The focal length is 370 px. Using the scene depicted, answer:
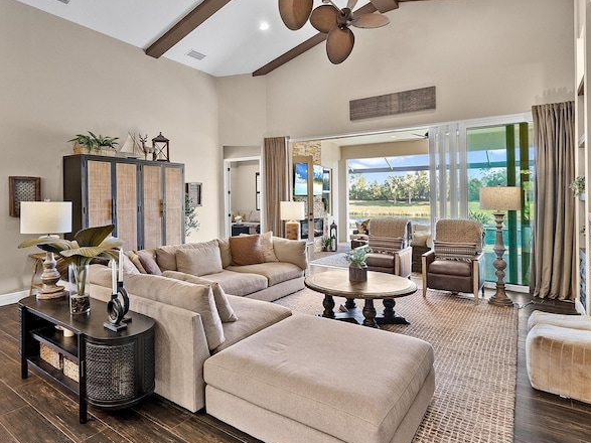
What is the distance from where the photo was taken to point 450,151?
5.56m

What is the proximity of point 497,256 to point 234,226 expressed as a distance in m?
6.50

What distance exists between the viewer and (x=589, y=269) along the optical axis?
11.0 ft

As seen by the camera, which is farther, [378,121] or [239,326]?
[378,121]

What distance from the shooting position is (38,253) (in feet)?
16.3

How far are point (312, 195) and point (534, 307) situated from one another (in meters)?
5.01

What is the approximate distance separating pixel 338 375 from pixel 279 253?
3409mm

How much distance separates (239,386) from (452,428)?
4.02ft

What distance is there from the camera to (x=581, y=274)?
398 centimetres

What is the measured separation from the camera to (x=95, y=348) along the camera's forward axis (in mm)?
2152

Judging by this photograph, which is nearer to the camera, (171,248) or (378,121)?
(171,248)

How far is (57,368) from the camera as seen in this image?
262 centimetres

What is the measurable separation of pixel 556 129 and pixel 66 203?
5557 mm

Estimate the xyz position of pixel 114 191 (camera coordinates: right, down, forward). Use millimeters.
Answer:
(-2586, -423, 5311)

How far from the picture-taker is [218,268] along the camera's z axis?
179 inches

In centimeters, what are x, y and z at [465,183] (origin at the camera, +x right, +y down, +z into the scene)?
(256, -57, 545)

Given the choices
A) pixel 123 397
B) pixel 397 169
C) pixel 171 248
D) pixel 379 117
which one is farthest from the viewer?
pixel 397 169

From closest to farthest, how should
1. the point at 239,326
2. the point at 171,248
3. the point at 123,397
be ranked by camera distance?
the point at 123,397
the point at 239,326
the point at 171,248

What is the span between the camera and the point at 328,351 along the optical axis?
2101 mm

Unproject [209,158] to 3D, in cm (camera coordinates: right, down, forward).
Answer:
(-175, -129, 758)

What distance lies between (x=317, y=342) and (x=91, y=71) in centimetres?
554

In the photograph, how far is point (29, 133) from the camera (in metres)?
4.99

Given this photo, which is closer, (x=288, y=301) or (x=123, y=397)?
(x=123, y=397)
